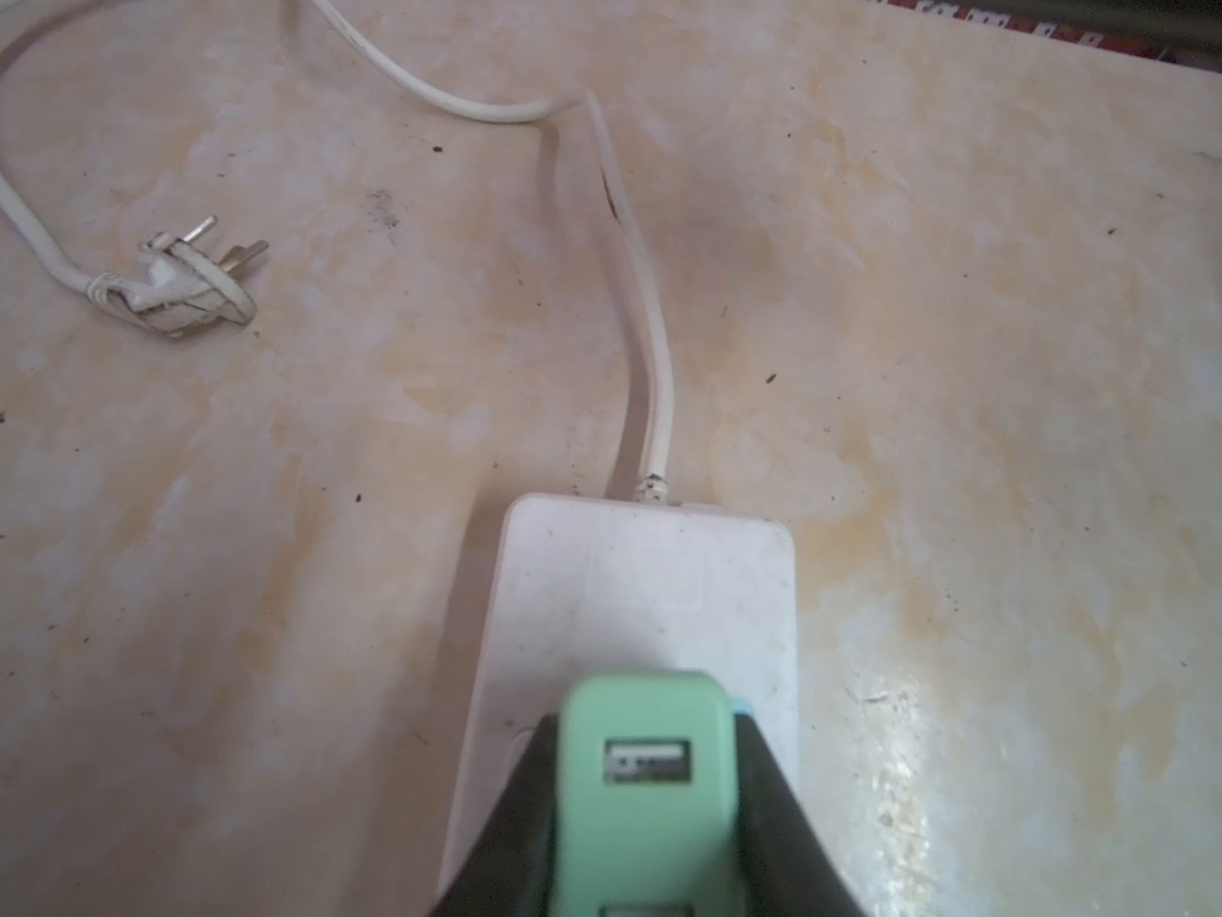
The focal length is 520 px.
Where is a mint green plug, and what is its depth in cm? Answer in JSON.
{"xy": [648, 730], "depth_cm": 7.2}
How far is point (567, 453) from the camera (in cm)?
17.6
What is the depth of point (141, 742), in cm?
13.8
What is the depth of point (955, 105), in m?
0.256
